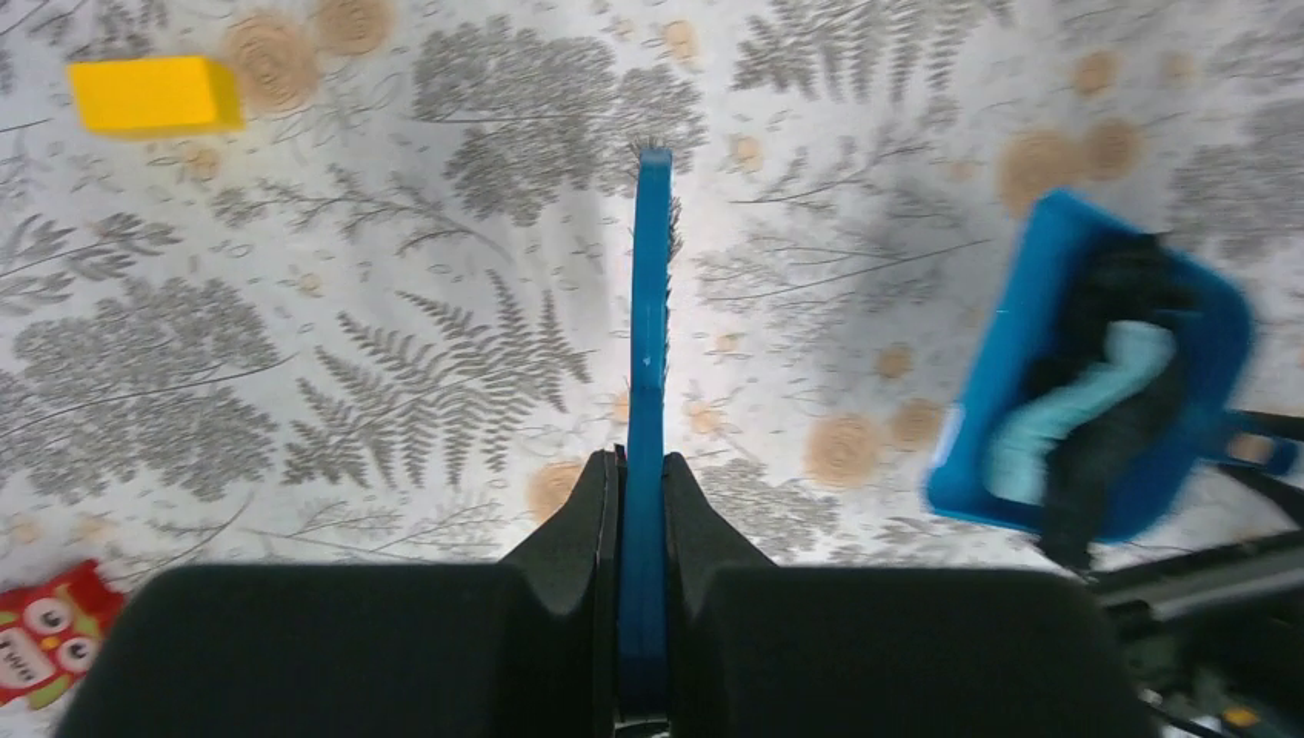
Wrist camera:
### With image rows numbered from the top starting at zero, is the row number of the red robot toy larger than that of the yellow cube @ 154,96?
yes

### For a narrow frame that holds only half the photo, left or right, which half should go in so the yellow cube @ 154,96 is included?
left

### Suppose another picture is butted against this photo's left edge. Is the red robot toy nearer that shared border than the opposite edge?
yes

